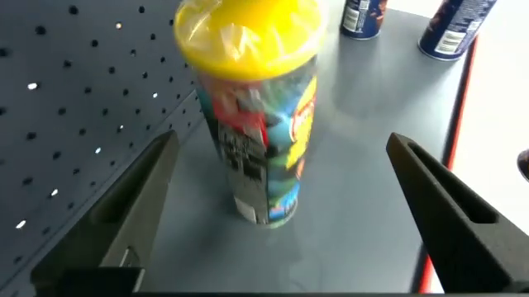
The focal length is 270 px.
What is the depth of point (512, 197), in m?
0.287
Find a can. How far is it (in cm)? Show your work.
Location: (362, 19)
Endpoints: (343, 15), (382, 21)
Apparent size = √((382 - 343)² + (21 - 15)²) = 39 px
Real size ≈ 5.9 cm
Distance from the camera = focal length × real size / apparent size = 270 × 5.9 / 39 = 40.8 cm
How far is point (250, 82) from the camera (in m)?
0.122
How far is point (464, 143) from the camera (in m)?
0.322
